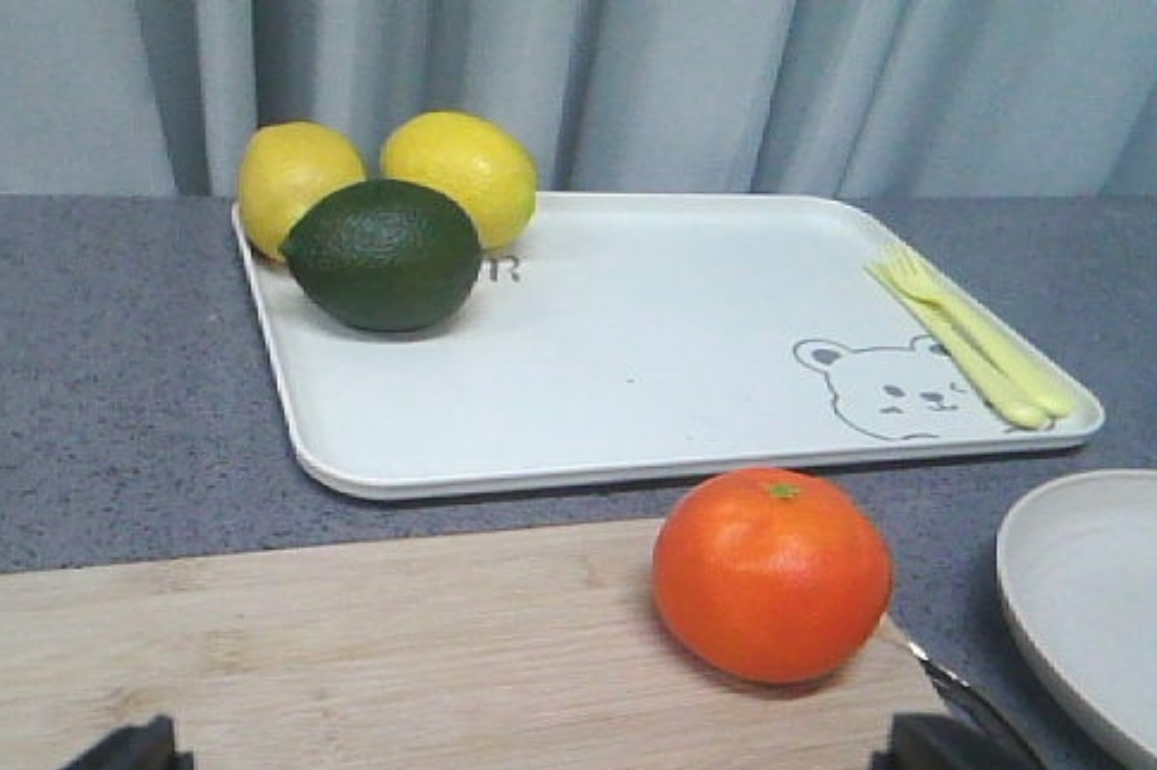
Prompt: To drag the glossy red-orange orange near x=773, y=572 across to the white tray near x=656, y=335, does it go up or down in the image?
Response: up

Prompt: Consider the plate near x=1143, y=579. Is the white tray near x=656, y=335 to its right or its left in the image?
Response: left

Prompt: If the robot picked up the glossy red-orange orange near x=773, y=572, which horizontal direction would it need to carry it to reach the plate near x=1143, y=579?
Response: right

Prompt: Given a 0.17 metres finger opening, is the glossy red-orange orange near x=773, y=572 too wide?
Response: No.

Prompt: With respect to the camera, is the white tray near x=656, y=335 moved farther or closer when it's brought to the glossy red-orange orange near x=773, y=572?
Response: closer

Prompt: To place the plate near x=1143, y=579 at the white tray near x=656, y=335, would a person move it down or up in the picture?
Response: up

